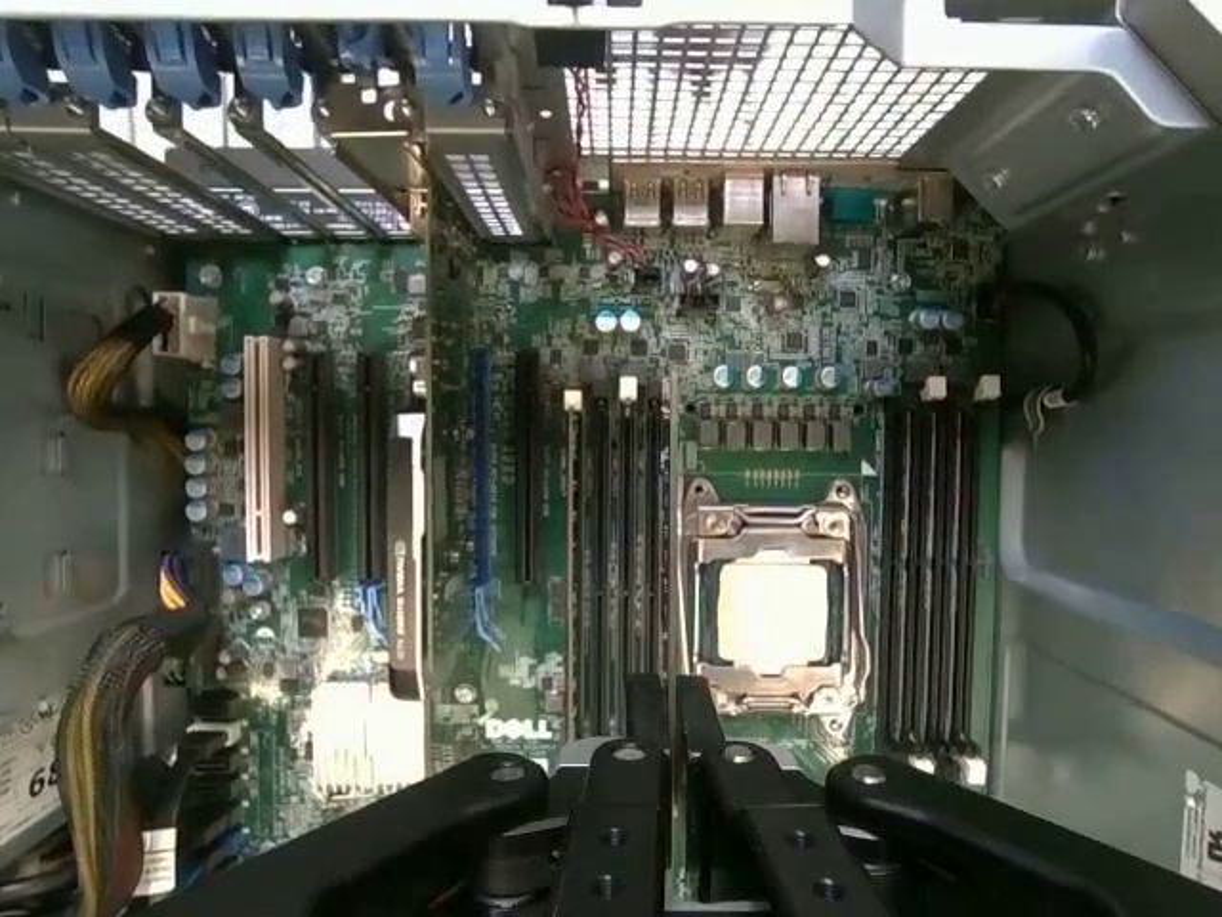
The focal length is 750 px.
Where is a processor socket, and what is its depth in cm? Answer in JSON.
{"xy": [774, 583], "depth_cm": 29.2}
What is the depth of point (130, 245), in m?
0.271
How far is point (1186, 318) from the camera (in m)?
0.201
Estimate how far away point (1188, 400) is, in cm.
20.2
